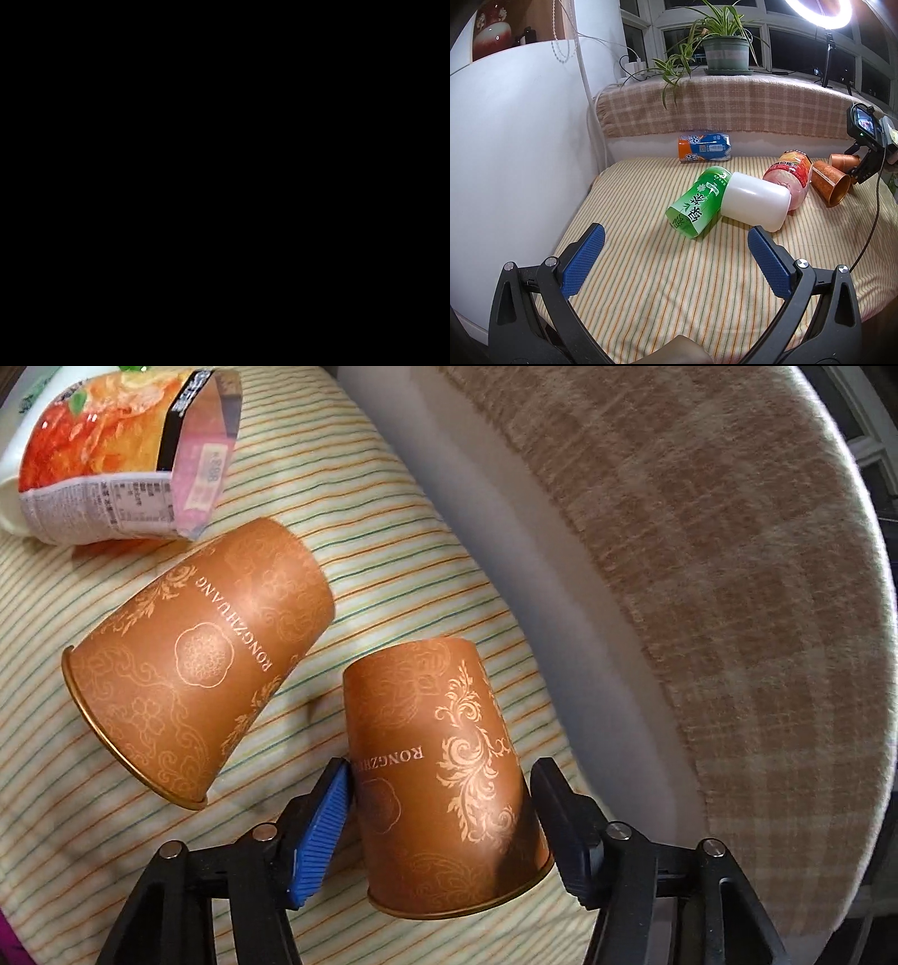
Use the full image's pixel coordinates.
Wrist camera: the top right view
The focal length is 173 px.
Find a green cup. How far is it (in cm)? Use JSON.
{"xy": [696, 202], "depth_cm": 23.6}
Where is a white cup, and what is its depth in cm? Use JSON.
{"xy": [755, 202], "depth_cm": 21.5}
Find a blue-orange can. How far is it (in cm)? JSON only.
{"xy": [705, 148], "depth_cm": 38.4}
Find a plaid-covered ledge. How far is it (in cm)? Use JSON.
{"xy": [716, 106], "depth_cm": 36.8}
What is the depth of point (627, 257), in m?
0.235
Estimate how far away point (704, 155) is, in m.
0.392
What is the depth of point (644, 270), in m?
0.215
